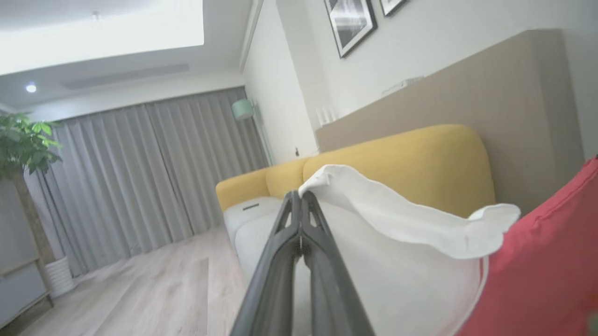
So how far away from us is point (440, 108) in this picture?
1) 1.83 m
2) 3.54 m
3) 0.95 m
3
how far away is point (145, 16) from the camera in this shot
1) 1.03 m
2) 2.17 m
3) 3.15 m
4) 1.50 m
2
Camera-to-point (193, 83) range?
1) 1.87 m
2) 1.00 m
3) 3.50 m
3
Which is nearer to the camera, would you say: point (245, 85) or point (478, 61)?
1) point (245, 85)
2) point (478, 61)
2
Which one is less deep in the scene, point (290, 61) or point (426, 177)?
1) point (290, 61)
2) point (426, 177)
2
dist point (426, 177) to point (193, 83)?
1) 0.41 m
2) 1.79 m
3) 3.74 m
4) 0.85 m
3
